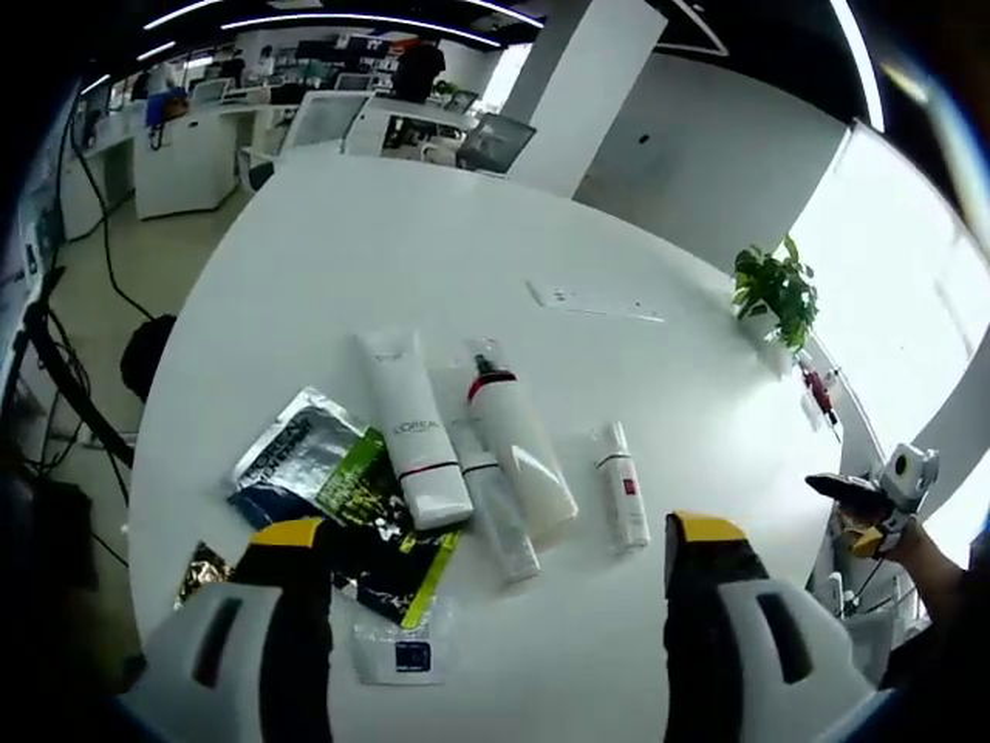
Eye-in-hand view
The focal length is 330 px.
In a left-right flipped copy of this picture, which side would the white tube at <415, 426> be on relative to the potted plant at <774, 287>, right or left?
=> right
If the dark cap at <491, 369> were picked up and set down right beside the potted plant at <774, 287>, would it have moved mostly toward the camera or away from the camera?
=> away from the camera
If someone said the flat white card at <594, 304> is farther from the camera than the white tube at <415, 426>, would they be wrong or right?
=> right
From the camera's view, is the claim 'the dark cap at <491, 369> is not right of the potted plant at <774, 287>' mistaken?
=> no
